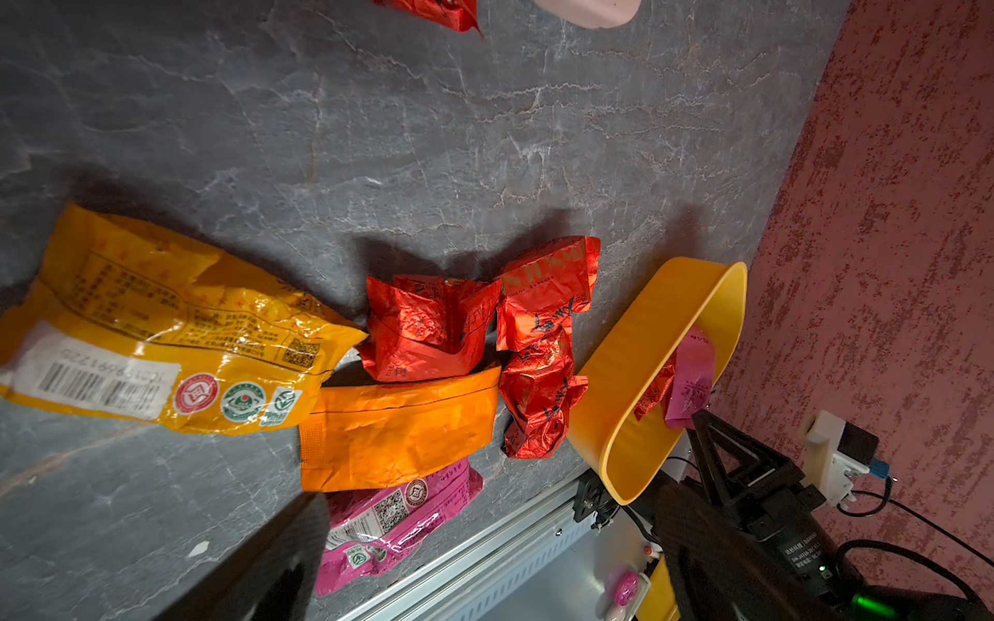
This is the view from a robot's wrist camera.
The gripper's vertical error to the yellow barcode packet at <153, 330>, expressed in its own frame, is 3 cm up.
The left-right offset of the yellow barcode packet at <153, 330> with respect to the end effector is 11 cm to the left.
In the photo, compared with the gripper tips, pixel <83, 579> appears lower.
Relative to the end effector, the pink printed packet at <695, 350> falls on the right.
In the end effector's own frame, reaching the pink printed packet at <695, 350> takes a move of 23 cm to the right, 13 cm down and 27 cm forward.
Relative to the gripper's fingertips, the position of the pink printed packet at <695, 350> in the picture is higher.
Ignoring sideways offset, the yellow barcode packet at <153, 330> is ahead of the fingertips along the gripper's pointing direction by 3 cm.
